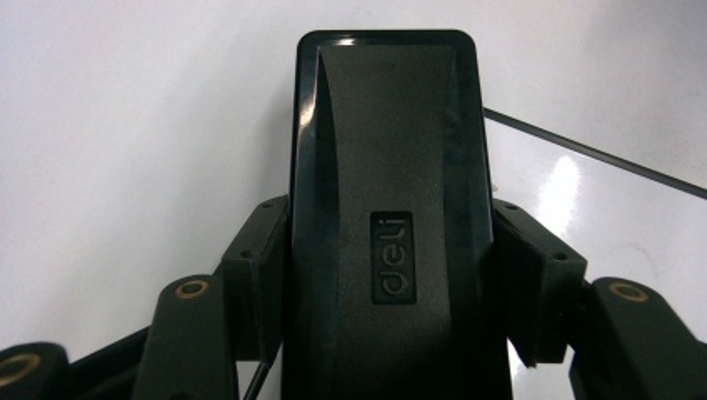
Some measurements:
Distance between point (122, 300) and the black whiteboard eraser at pixel (387, 200) please
[meters]
Answer:
about 0.101 meters
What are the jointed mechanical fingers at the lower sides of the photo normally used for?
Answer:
Gripping and holding objects
Work out whether point (461, 79) or point (134, 139) is the more distant one.
Answer:
point (134, 139)
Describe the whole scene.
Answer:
A black, rounded rectangular object with "deli" marked on it sits between two jointed black gripper fingers. Behind it is a plain, pale, shiny surface with a bright reflection. A thin dark cable or rod extends to the right.
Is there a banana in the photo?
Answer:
No, there is no banana in the photo.
How far is point (325, 142) from where the picture was taken in meters?
Answer:
about 0.085 meters
